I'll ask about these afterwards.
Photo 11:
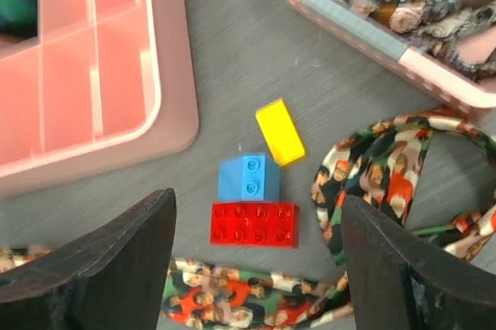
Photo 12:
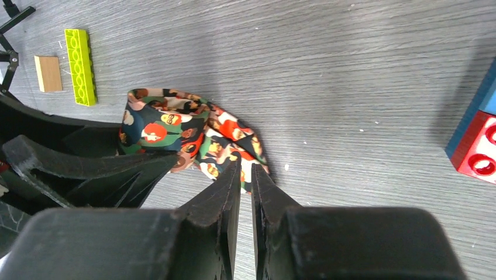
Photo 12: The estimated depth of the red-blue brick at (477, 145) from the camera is 12.5 cm.
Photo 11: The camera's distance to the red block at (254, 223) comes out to 32.9 cm.
